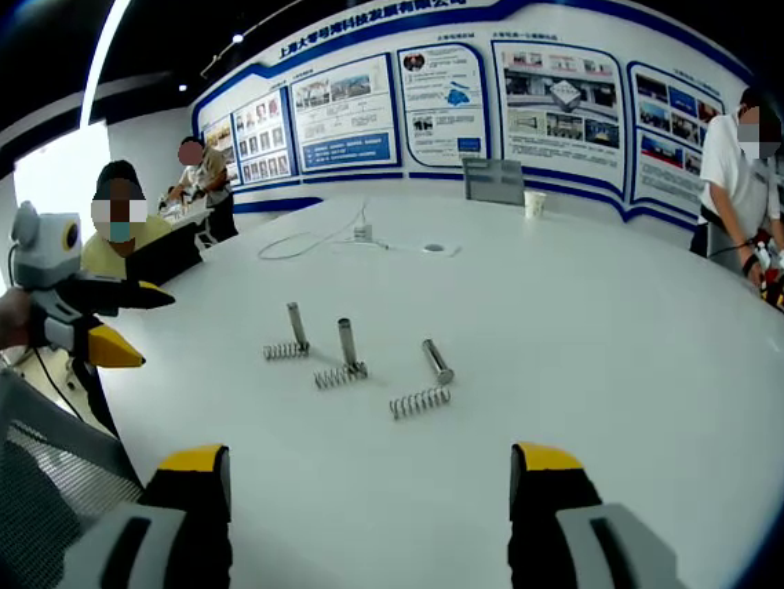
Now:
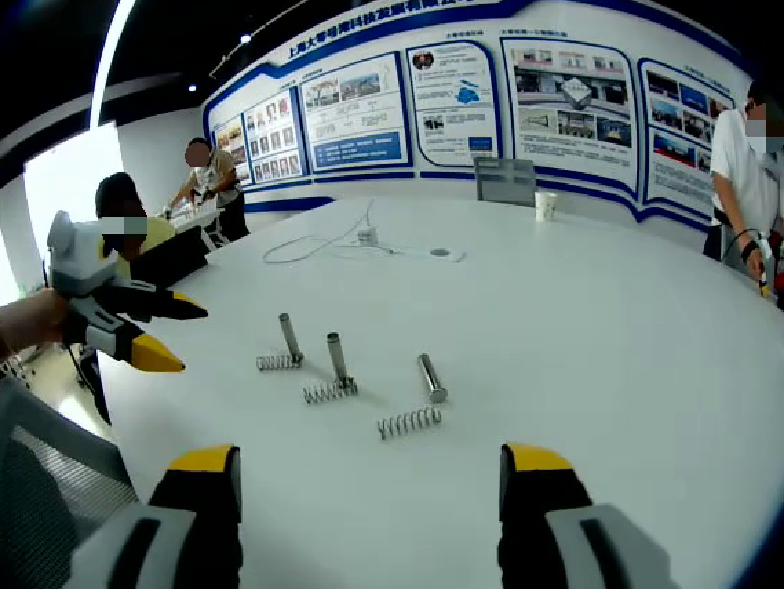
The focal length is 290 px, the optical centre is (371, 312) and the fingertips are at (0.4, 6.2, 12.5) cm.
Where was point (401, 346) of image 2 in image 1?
[404, 332]
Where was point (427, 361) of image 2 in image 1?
[432, 346]
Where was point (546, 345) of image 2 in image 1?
[542, 332]
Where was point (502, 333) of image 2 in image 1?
[500, 320]
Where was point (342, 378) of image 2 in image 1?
[352, 363]
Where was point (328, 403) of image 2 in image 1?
[338, 387]
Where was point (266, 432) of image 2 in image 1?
[274, 418]
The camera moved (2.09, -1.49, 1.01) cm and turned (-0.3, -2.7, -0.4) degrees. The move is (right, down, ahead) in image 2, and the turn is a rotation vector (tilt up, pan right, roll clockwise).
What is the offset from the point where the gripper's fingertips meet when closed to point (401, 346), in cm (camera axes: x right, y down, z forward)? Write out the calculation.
Same point in image 1: (404, 332)
Lens distortion: small
Without the rotation = (404, 332) rotated by (0.3, 2.7, 0.4) degrees = (418, 331)
Disparity in x = 418 - 401 = 17 px
Pixels from centre = 418 - 371 = 47 px
Depth = (focal length * move right - pixels from centre * move ahead) / disparity = (290 * 2.09 - 47 * 1.01) / 17 = (606.1 - 47.47) / 17 = 558.63 / 17 = 32.9 cm
Right of the camera = (x - centre x) * depth / focal length = (401 - 371) * 32.9 / 290 = 3.4 cm
Down from the camera = (y - centre y) * depth / focal length = (346 - 312) * 32.9 / 290 = 3.9 cm
Offset = (right, down, depth) - fingertips = (3.4, 3.9, 32.9) - (0.4, 6.2, 12.5) = (3.0, -2.3, 20.4) cm
Between the fingers? no
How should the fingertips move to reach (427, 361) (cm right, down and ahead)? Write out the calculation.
Same point in image 1: (432, 346)
Lens distortion: small
Without the rotation = (432, 346) rotated by (0.3, 2.7, 0.4) degrees = (446, 345)
Disparity in x = 446 - 427 = 19 px
Pixels from centre = 446 - 371 = 75 px
Depth = (focal length * move right - pixels from centre * move ahead) / disparity = (290 * 2.09 - 75 * 1.01) / 19 = (606.1 - 75.75) / 19 = 530.35 / 19 = 27.9 cm
Right of the camera: about 5.5 cm
Down from the camera: about 4.9 cm
Offset = (right, down, depth) - fingertips = (5.5, 4.9, 27.9) - (0.4, 6.2, 12.5) = (5.1, -1.3, 15.4) cm
Between the fingers? no
